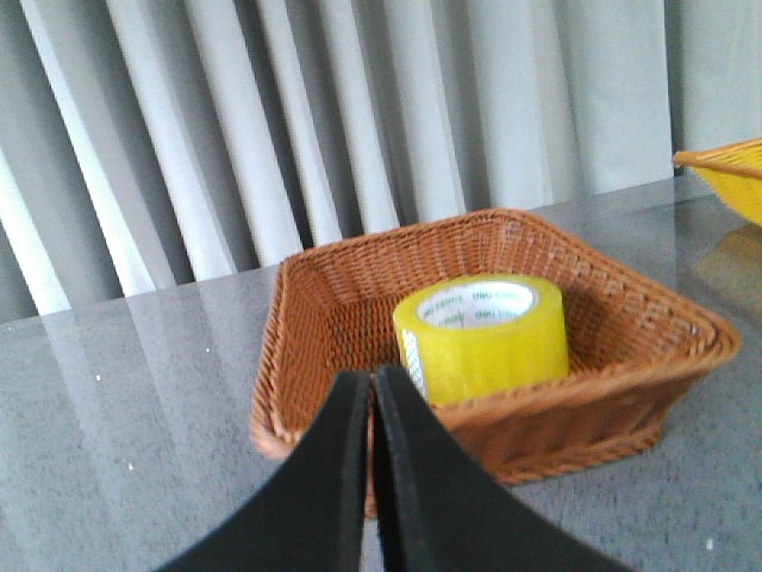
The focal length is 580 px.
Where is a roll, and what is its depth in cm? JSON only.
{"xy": [482, 334], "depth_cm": 33.9}
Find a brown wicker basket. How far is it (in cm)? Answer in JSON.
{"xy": [644, 342], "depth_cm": 34.3}
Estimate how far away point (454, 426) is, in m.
0.260
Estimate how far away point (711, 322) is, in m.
0.300
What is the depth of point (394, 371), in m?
0.106
